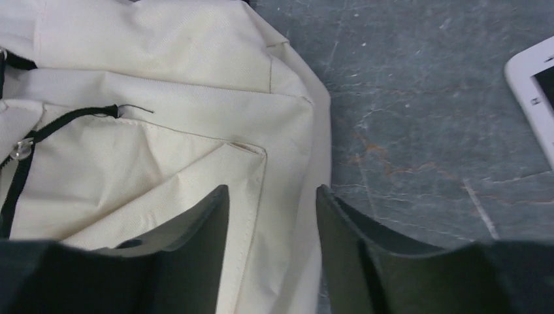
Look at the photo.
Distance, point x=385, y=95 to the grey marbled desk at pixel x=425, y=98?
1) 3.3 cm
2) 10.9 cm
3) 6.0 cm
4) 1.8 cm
1)
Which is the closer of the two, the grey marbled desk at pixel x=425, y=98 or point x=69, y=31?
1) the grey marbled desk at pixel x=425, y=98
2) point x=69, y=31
2)
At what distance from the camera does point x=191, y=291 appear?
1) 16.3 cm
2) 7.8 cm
2)
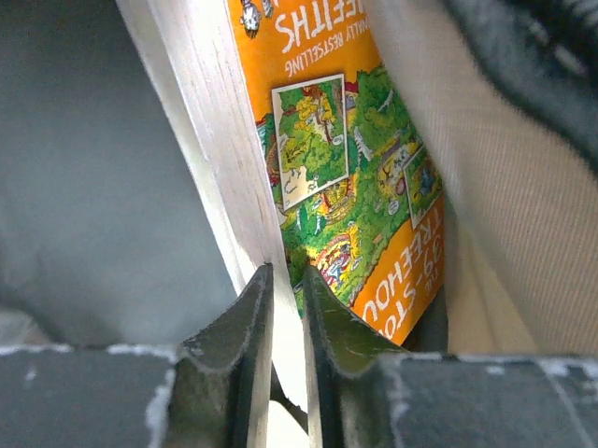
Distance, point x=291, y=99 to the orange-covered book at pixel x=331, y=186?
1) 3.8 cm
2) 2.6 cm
1)
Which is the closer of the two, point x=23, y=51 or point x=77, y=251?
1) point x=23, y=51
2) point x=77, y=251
1)
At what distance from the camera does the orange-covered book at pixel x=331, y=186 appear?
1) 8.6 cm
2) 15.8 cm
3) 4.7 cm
2)
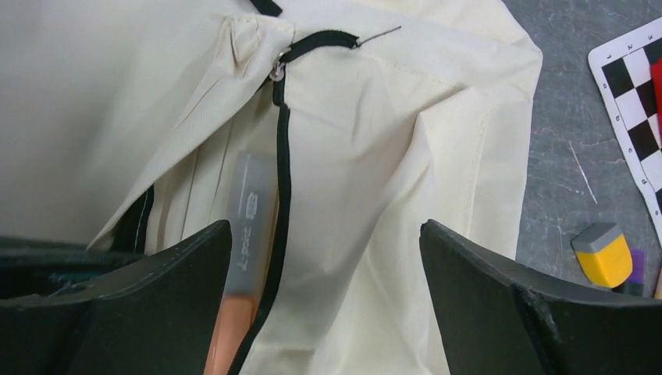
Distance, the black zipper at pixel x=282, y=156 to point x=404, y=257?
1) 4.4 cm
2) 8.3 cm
2)
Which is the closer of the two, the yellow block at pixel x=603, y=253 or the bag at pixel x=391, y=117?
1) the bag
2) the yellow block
1)
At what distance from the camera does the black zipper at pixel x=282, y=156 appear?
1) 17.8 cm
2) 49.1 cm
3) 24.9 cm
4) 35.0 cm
1)
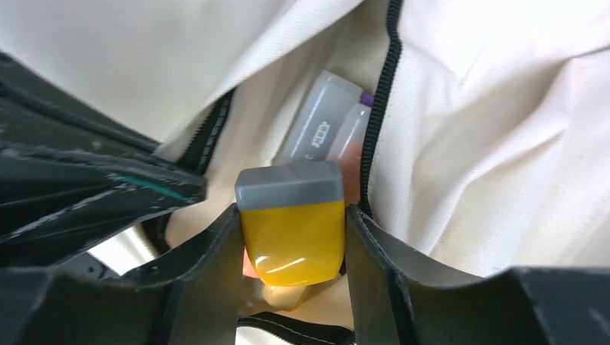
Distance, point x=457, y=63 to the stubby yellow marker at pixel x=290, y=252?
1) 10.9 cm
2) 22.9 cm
1)
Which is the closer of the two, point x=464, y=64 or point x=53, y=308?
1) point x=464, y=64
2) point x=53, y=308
2)
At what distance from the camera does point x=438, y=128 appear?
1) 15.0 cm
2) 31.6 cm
1)
